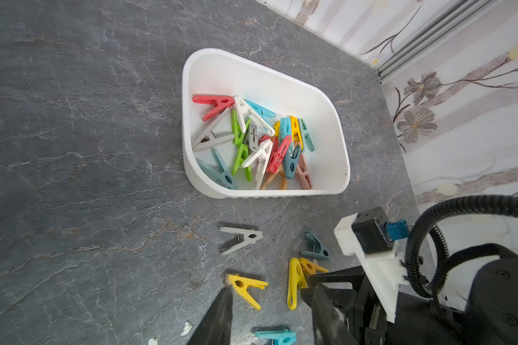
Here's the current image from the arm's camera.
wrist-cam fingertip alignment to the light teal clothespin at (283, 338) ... 0.6in right / 7.1in down.
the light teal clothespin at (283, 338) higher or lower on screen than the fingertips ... Lower.
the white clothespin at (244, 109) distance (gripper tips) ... 9.6in.
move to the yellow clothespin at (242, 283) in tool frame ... 1.3in left / 4.7in down / 3.9in forward.
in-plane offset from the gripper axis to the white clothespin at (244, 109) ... 1.4in left / 1.6in up.
